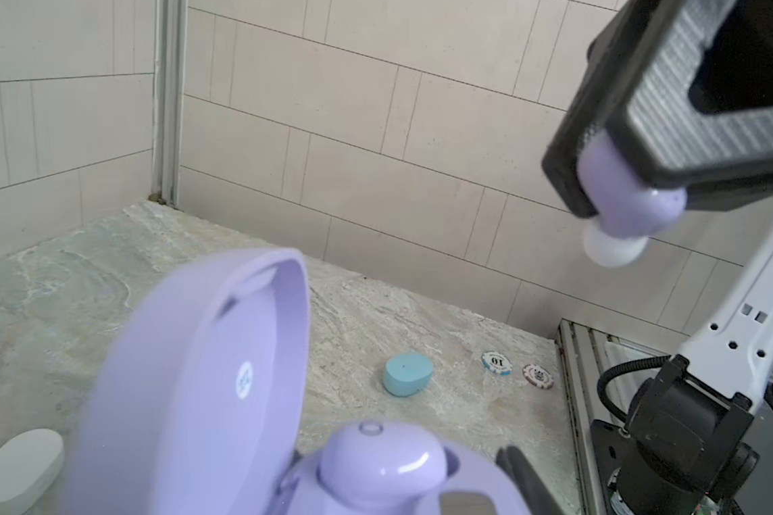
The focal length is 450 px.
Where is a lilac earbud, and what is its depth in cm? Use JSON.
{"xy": [383, 463], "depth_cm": 7.3}
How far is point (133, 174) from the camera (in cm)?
76.6
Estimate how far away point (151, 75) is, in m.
0.744
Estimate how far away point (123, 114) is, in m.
0.715
